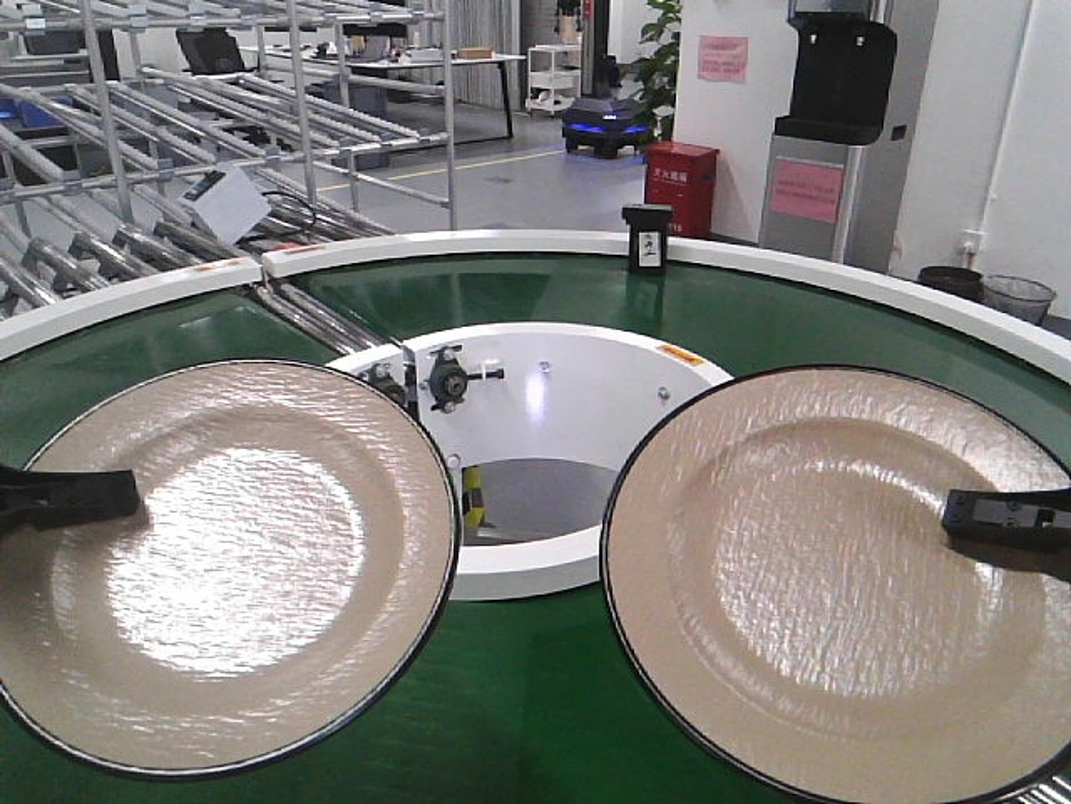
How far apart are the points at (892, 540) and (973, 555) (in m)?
0.04
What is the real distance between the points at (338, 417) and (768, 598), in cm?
25.1
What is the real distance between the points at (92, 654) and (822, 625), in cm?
33.7
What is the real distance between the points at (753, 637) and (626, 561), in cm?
6.8
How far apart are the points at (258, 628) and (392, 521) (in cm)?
8.3
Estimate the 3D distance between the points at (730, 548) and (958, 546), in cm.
10.7
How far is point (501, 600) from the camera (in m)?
0.77
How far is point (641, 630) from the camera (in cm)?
37.7
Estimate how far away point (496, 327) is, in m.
1.29
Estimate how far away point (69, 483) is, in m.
0.41
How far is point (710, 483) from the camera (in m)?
0.43
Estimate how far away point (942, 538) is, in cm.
40.1
